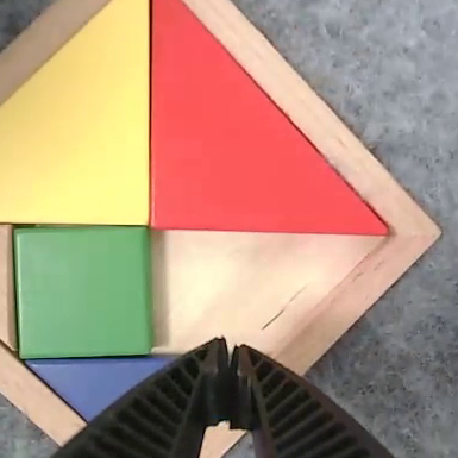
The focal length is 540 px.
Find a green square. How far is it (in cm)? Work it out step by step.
Position in the image: (82, 290)
Opposite edges: (16, 293), (151, 290)
Apparent size = sqrt((151 - 16)^2 + (293 - 290)^2) = 135 px
Actual size: about 3.7 cm
Depth = focal length * actual size / apparent size = 540 * 3.7 / 135 = 14.8 cm
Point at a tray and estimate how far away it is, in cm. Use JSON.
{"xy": [402, 231], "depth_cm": 16.5}
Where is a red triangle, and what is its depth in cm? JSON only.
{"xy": [237, 143], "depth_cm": 15.5}
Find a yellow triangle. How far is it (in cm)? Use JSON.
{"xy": [58, 143], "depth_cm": 15.0}
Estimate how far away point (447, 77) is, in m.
0.17
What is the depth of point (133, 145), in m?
0.15
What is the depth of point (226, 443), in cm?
16.5
